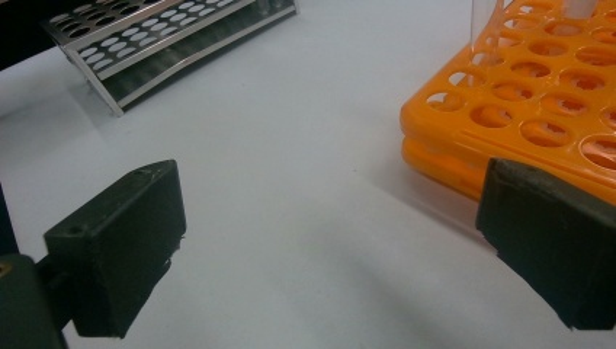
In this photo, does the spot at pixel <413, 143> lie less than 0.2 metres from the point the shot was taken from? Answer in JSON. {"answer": true}
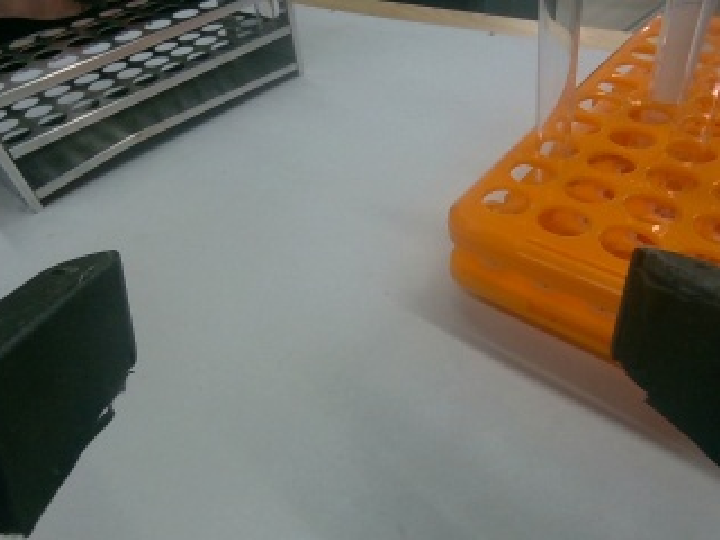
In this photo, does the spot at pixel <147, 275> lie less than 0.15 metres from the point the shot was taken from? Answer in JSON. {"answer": false}
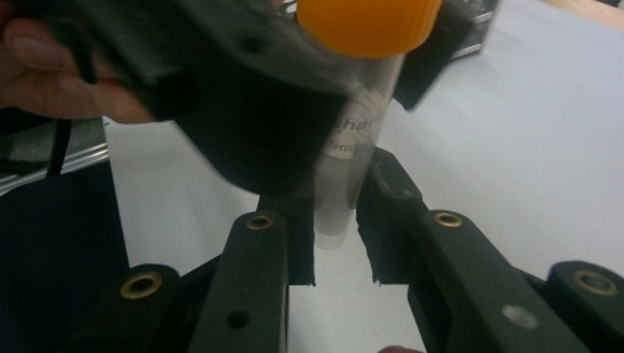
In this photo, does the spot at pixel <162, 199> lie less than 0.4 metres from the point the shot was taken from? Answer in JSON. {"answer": true}
